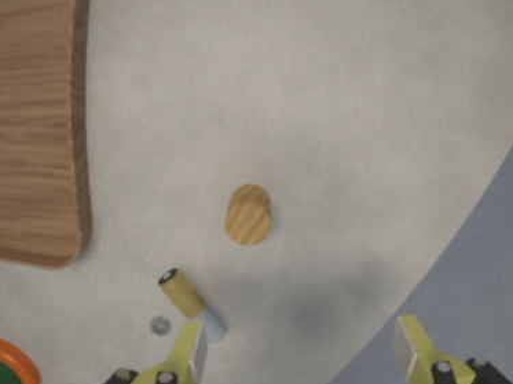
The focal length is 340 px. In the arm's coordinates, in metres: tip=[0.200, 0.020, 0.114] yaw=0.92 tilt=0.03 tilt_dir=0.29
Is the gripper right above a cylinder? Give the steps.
Cylinder: at (248, 215)
Where the gripper would land: (284, 212)
Error right in the picture ≈ -0.024 m
Error up in the picture ≈ 0.015 m
Picture right, in the arm's axes = (cos(yaw), sin(yaw)) = (cos(0.92), sin(0.92)) = (0.606, 0.796)
Picture up, in the arm's axes = (-sin(yaw), cos(yaw)) = (-0.796, 0.606)
Move = error right × picture right + error up × picture up = -0.024 × (0.606, 0.796) + 0.015 × (-0.796, 0.606) = (-0.026, -0.010) m
New position = tip + move = (0.200, 0.020) + (-0.026, -0.010) = (0.174, 0.010) m
Length of the move = √((-0.026)² + (-0.010)²) = 0.028 m
Lined up (within 0.02 m)? 0.028 ≥ 0.02, so no
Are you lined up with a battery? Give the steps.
Battery: at (191, 304)
Where the gripper would land: (284, 212)
Error right in the picture ≈ -0.073 m
Error up in the picture ≈ -0.068 m
Picture right, in the arm's axes = (cos(yaw), sin(yaw)) = (cos(0.92), sin(0.92)) = (0.606, 0.796)
Picture up, in the arm's axes = (-sin(yaw), cos(yaw)) = (-0.796, 0.606)
Move = error right × picture right + error up × picture up = -0.073 × (0.606, 0.796) + (-0.068) × (-0.796, 0.606) = (0.010, -0.099) m
New position = tip + move = (0.200, 0.020) + (0.010, -0.099) = (0.210, -0.079) m
Length of the move = √(0.010² + (-0.099)²) = 0.100 m
Lined up (within 0.02 m)? 0.100 ≥ 0.02, so no
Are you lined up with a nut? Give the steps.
Nut: at (158, 329)
Where the gripper would land: (284, 212)
Error right in the picture ≈ -0.112 m
Error up in the picture ≈ -0.109 m
Picture right, in the arm's axes = (cos(yaw), sin(yaw)) = (cos(0.92), sin(0.92)) = (0.606, 0.796)
Picture up, in the arm's axes = (-sin(yaw), cos(yaw)) = (-0.796, 0.606)
Move = error right × picture right + error up × picture up = -0.112 × (0.606, 0.796) + (-0.109) × (-0.796, 0.606) = (0.019, -0.155) m
New position = tip + move = (0.200, 0.020) + (0.019, -0.155) = (0.219, -0.135) m
Length of the move = √(0.019² + (-0.155)²) = 0.156 m
Lined up (within 0.02 m)? 0.156 ≥ 0.02, so no
